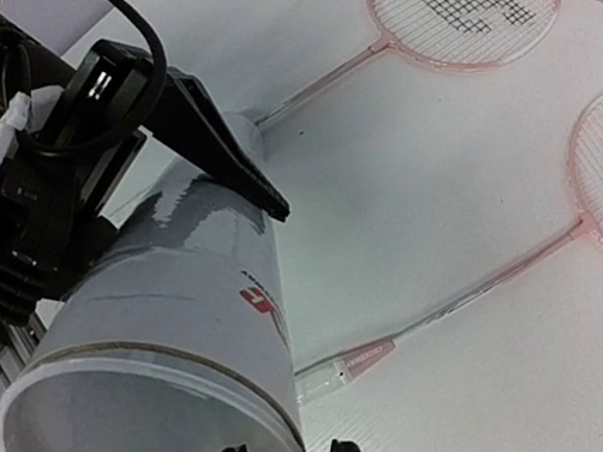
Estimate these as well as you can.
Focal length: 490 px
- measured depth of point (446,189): 43 centimeters
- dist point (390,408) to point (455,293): 11 centimeters
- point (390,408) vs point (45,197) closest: Point (45,197)
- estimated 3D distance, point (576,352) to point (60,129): 41 centimeters
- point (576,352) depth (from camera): 36 centimeters
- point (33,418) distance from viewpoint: 9 centimeters
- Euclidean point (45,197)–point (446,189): 37 centimeters
